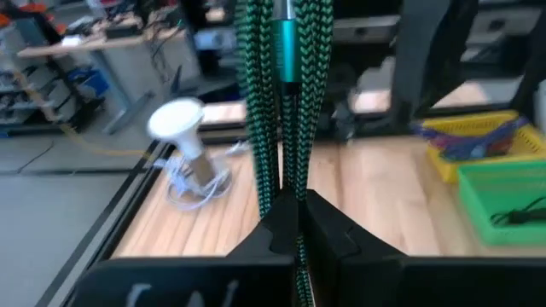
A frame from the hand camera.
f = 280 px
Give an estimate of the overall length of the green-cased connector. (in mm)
18 mm

